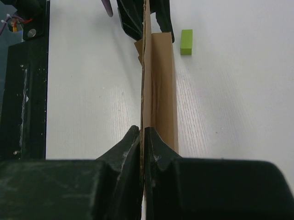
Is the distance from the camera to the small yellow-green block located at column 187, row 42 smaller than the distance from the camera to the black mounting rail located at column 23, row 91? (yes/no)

Yes.

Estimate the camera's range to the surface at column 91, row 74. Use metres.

The camera is 0.451 metres from the surface at column 91, row 74.

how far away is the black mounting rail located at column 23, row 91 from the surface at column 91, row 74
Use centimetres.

Close to 20.0 centimetres.

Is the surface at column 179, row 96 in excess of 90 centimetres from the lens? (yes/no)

No.

